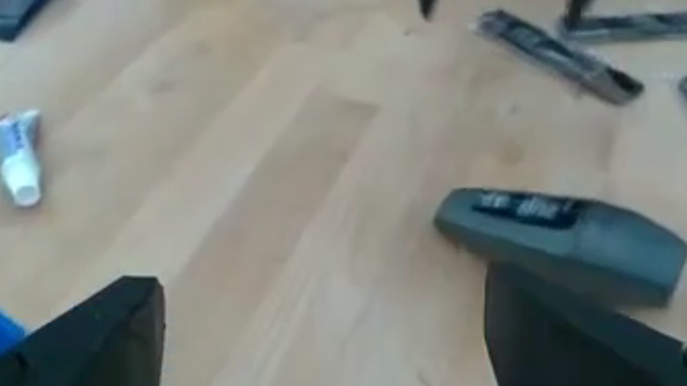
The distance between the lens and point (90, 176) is 39.3 cm.
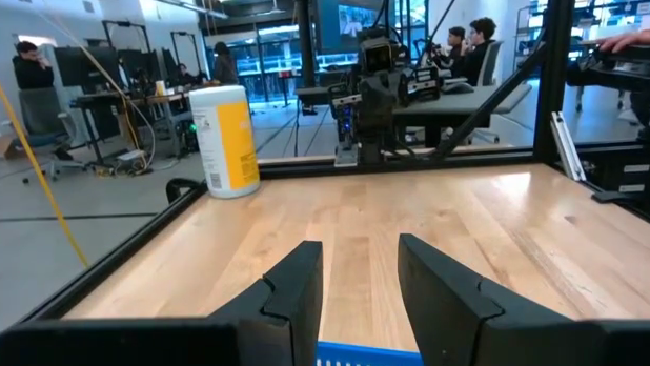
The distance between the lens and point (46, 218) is 295.5 cm.
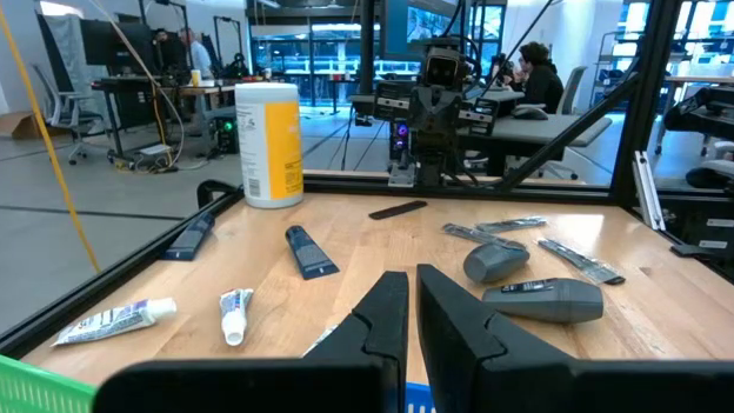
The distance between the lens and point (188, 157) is 446.7 cm.
